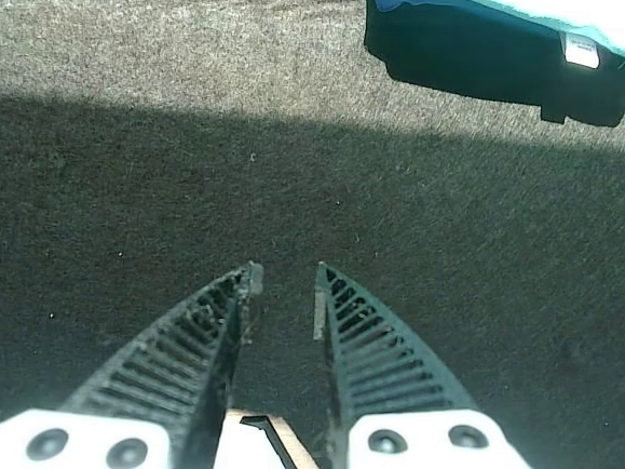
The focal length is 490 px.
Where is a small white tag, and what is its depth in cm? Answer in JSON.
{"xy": [581, 50], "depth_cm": 22.9}
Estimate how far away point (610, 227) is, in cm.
26.5
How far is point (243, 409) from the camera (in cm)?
25.8
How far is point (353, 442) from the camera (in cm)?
7.3
